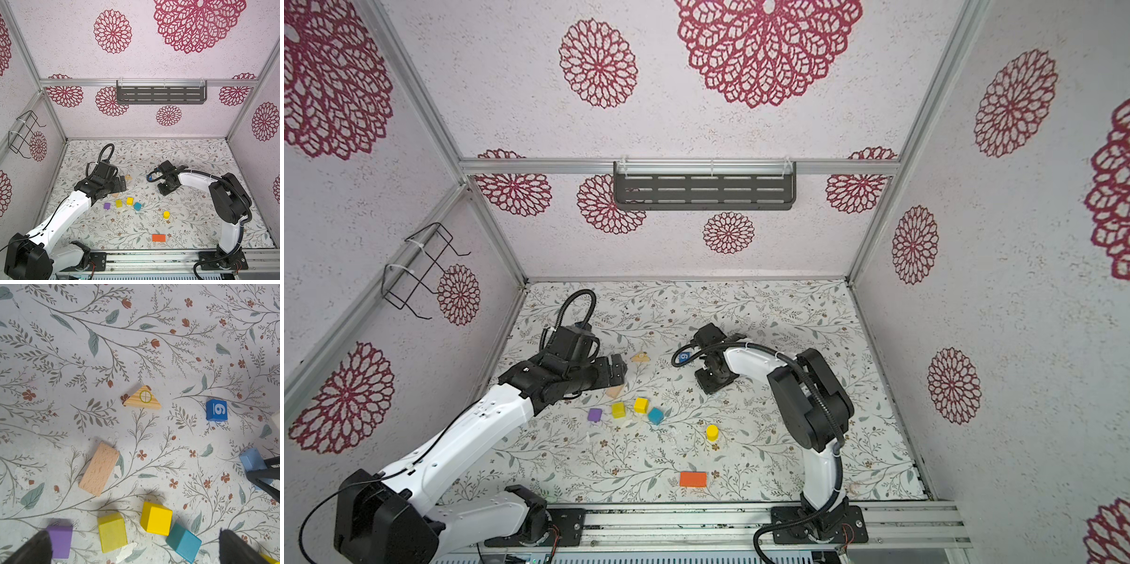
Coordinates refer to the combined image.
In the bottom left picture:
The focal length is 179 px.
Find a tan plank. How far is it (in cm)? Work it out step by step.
Location: (99, 468)
Edge pixels: (89, 464), (110, 474)
Span in the image = sqrt((110 - 89)**2 + (474 - 464)**2) = 23 px
Real span ~ 2.9 cm
Depth = focal length * real span / span in the image = 179 * 2.9 / 23 = 22.6 cm
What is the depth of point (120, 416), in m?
0.261
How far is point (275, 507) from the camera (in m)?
0.311
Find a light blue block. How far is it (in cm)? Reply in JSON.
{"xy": [250, 459], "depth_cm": 29.3}
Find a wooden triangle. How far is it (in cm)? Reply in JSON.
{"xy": [142, 399], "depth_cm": 25.7}
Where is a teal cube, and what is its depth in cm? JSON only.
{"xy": [184, 542], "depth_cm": 23.0}
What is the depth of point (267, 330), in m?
0.366
